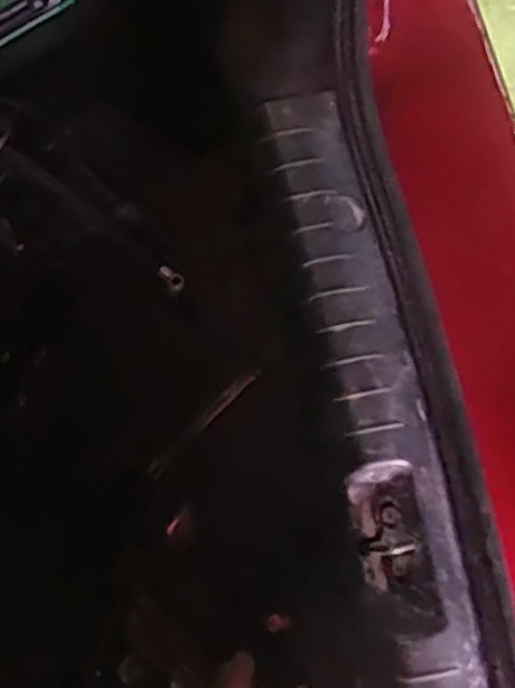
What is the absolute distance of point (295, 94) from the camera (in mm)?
574

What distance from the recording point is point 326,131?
576 mm

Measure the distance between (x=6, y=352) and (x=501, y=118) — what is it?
48.6 cm

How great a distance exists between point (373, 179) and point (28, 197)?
33.3cm

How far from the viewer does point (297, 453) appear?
70.3cm

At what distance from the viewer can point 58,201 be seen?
705 mm

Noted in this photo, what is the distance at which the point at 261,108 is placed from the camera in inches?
22.86

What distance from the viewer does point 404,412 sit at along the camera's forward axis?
554 millimetres

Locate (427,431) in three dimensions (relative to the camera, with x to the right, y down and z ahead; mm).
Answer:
(119, 61, 555)

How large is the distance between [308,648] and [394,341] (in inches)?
11.70

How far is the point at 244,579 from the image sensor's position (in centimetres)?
69.1

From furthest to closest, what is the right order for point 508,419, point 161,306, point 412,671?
1. point 161,306
2. point 508,419
3. point 412,671

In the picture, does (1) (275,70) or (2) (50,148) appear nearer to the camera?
(1) (275,70)

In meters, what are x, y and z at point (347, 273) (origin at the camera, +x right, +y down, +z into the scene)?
(0.064, -0.051, 0.562)

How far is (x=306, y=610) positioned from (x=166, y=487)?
0.16 meters

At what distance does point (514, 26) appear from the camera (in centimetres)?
138.9

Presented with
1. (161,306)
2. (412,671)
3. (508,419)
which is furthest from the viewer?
(161,306)

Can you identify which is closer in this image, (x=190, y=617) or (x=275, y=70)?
(x=275, y=70)

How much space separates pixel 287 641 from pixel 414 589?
0.19 metres

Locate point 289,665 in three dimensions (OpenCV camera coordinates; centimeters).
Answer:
(2.7, 27.8, 68.6)

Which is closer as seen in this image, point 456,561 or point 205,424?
point 456,561

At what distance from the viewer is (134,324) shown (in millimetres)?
716
